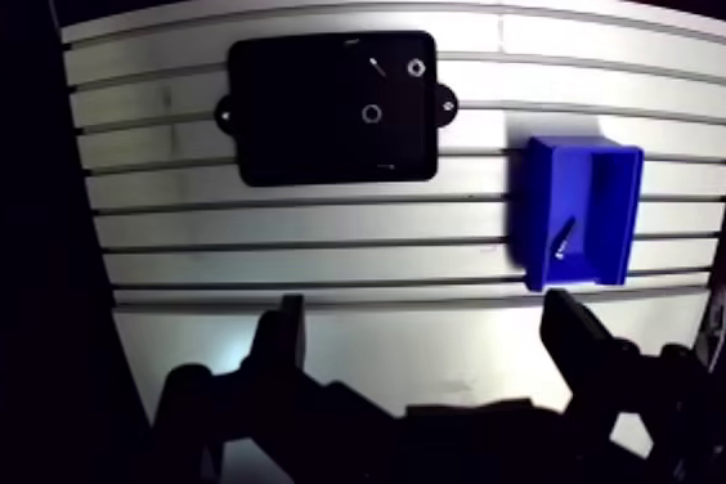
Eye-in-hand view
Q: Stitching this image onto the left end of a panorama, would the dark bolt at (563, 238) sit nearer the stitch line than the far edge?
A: yes
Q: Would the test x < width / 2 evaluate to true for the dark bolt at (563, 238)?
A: no
